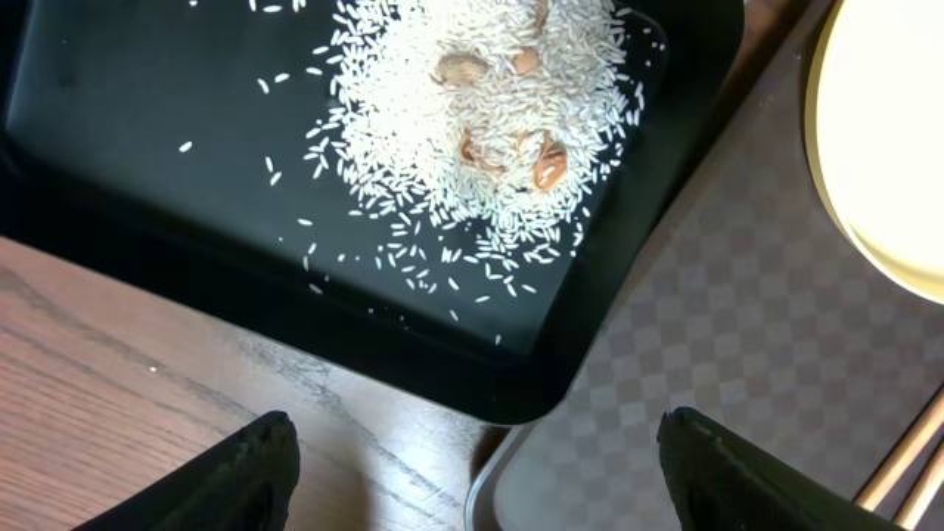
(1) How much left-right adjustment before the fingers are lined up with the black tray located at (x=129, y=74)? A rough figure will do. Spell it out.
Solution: left fourteen centimetres
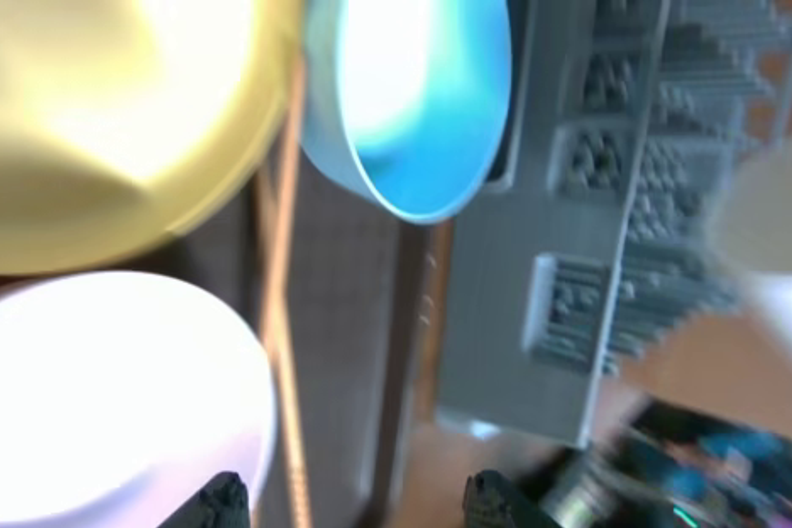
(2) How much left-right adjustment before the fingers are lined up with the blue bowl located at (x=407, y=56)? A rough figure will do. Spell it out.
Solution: right three centimetres
